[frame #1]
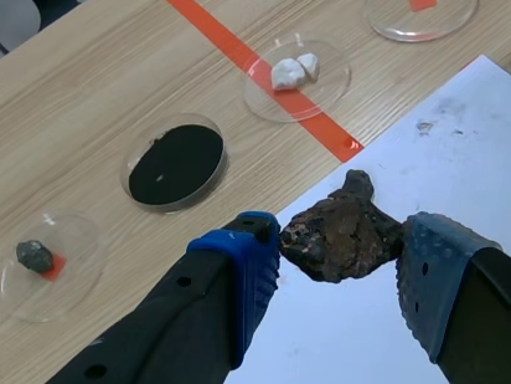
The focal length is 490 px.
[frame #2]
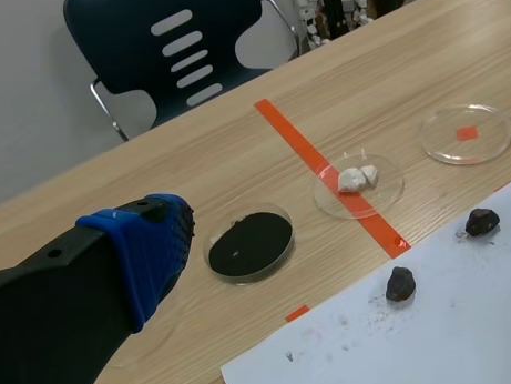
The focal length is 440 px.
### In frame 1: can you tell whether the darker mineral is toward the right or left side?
right

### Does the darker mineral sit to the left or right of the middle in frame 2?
right

